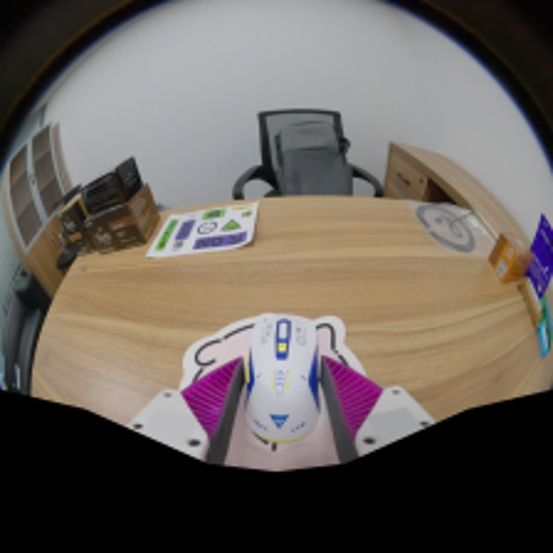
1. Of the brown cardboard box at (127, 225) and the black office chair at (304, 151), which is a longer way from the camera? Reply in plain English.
Checking the brown cardboard box at (127, 225) against the black office chair at (304, 151), the farther from the camera turns out to be the black office chair.
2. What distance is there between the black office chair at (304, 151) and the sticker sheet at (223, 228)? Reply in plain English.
The actual distance between the black office chair at (304, 151) and the sticker sheet at (223, 228) is close to 27.0in.
